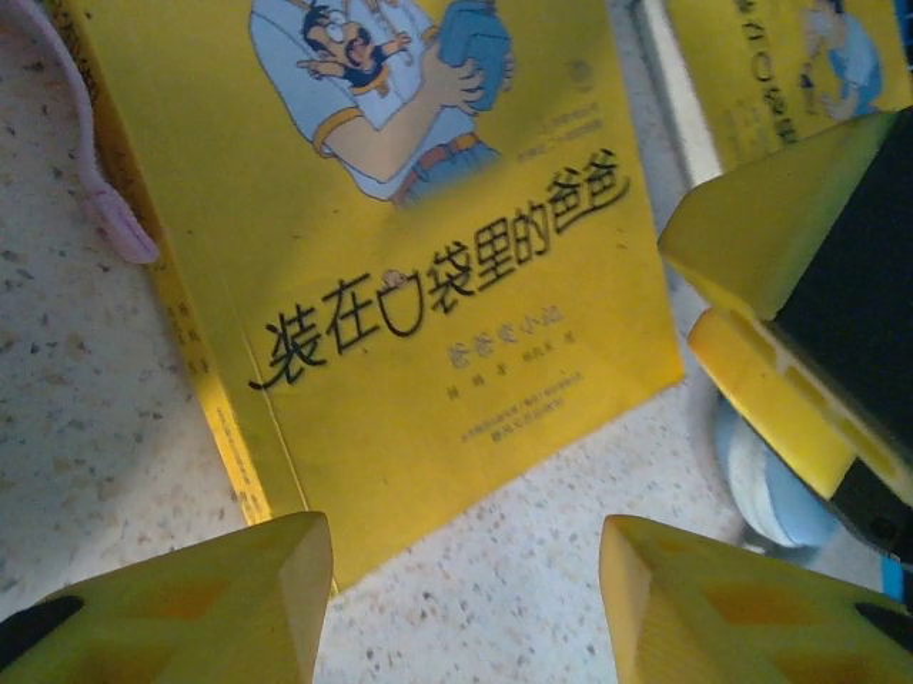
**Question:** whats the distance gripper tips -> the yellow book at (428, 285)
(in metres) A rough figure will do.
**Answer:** I'd put it at 0.07m.

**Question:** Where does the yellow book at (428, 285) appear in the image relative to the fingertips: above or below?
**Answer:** The yellow book at (428, 285) appears above the fingertips in the image.

